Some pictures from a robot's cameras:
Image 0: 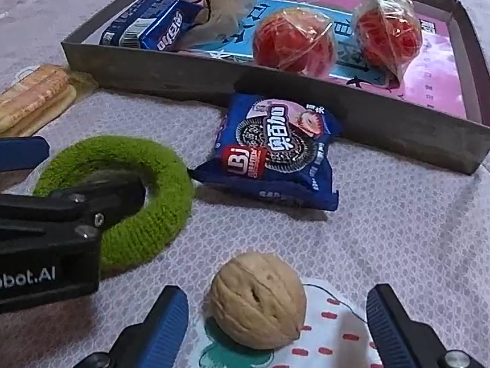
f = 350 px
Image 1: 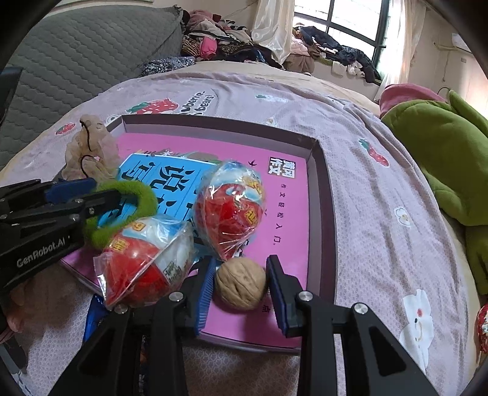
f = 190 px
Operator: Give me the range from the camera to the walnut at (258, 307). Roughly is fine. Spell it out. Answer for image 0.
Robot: Eleven centimetres.
